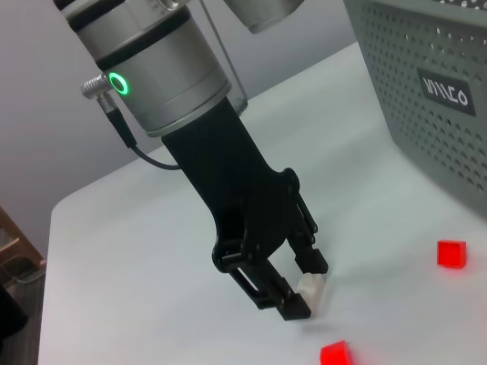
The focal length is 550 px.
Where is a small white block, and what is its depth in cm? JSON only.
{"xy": [311, 285], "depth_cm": 39.0}
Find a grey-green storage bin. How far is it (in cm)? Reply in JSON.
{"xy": [471, 75], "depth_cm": 29.2}
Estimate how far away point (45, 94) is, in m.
0.740
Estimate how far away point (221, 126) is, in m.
0.301
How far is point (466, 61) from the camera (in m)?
0.288
